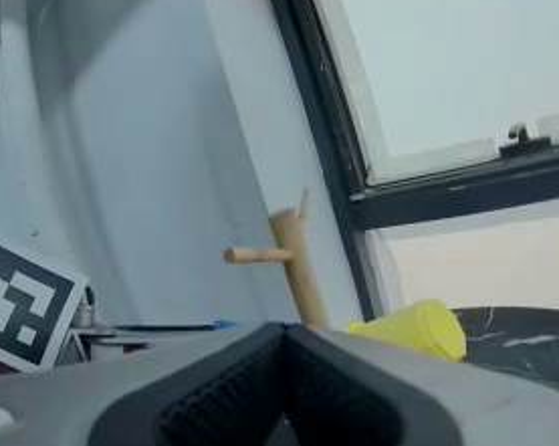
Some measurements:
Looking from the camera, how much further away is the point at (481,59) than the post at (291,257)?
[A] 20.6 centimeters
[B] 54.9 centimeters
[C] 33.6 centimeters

C

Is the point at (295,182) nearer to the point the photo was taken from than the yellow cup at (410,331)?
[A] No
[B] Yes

A

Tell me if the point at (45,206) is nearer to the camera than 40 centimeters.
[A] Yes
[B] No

B

